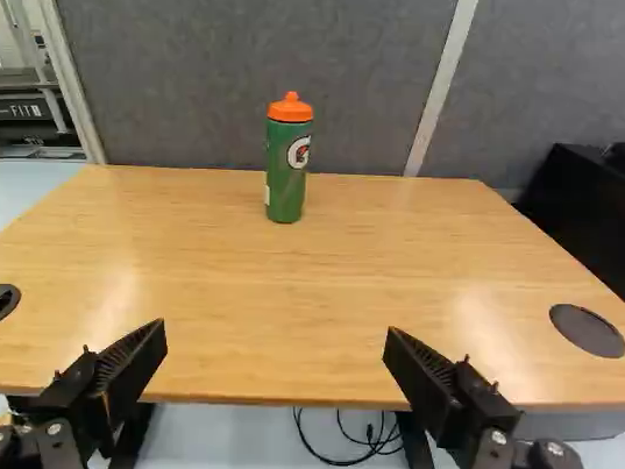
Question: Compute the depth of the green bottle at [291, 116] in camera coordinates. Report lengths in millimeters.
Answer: 422

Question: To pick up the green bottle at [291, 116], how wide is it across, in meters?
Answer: 0.067

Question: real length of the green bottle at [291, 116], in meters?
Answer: 0.216

